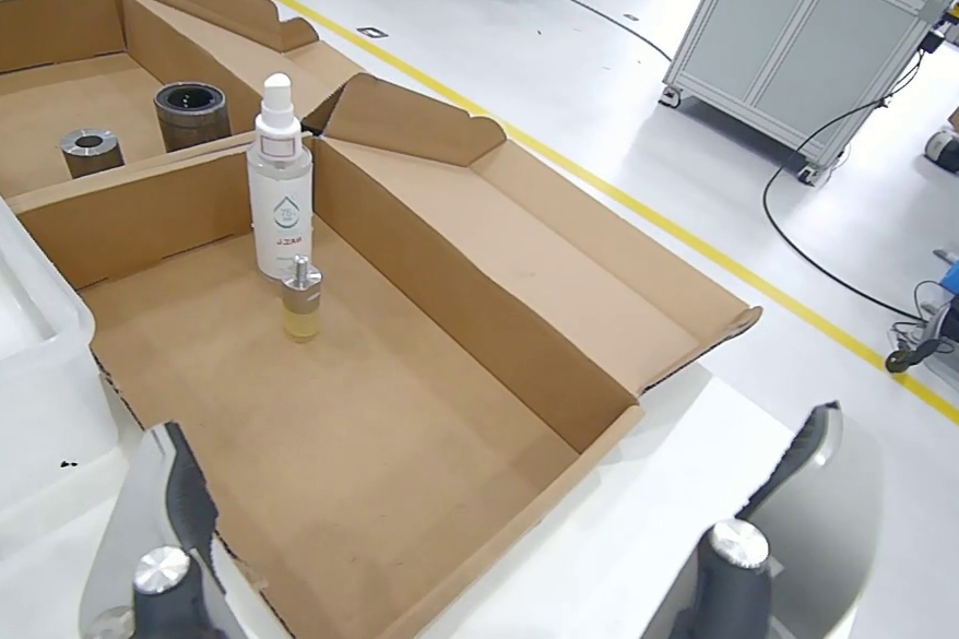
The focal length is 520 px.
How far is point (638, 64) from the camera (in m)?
3.19
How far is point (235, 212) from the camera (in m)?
0.40
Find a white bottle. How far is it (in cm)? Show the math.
Location: (280, 164)
Endpoints: (249, 177), (311, 175)
Size in pixels = √((311 − 249)² + (177 − 175)²) = 62 px
True size ≈ 3.9 cm
Depth = focal length × true size ÷ size in pixels = 520 × 3.9 ÷ 62 = 32.7 cm
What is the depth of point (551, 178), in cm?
56.4
